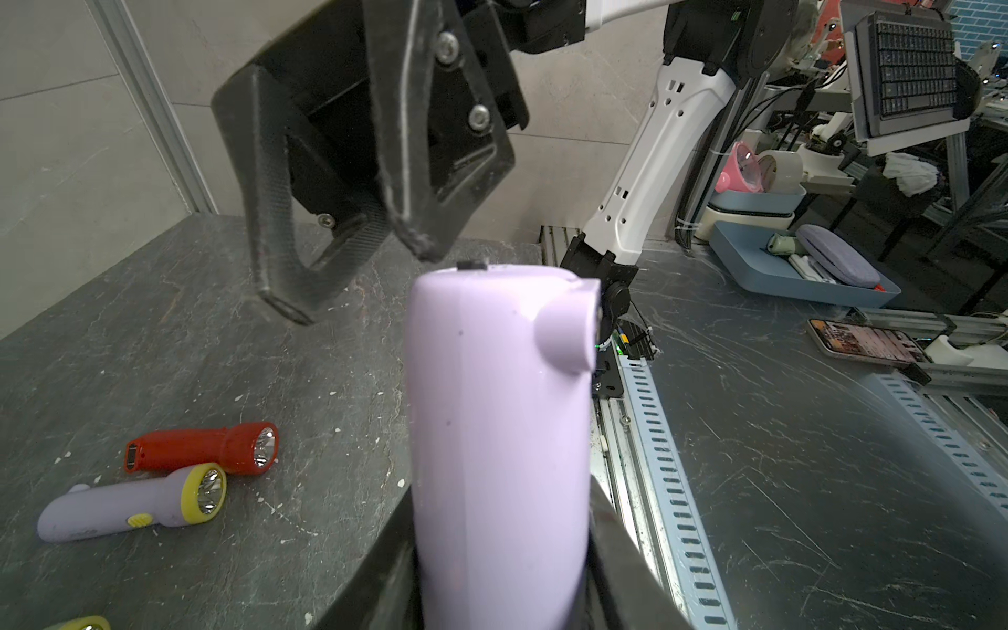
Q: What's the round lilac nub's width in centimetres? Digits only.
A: 1.0
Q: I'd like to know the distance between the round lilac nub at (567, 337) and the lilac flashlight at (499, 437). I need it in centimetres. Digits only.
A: 2.0
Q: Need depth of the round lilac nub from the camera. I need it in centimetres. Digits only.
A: 5.8
